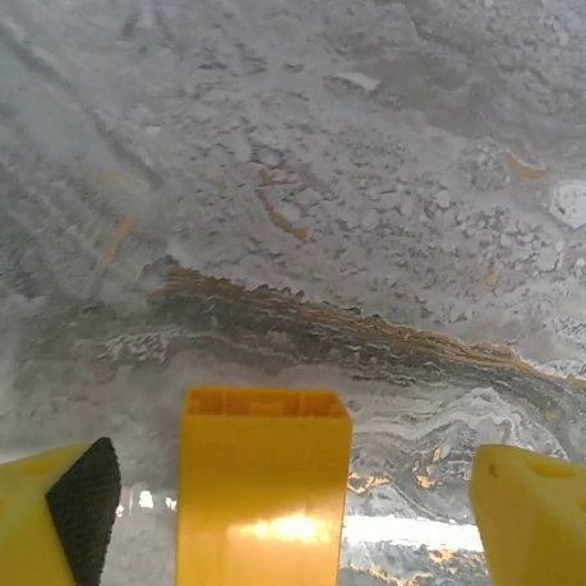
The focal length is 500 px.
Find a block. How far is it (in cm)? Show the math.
Pixel: (264, 452)
Edge pixels: (180, 487), (345, 493)
Size in pixels = √((345 − 180)² + (493 − 487)²) = 165 px
Actual size ≈ 3.1 cm
Depth = focal length × actual size / size in pixels = 500 × 3.1 / 165 = 9.4 cm
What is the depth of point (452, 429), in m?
0.112
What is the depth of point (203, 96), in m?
0.095
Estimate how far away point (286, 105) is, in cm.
9.7
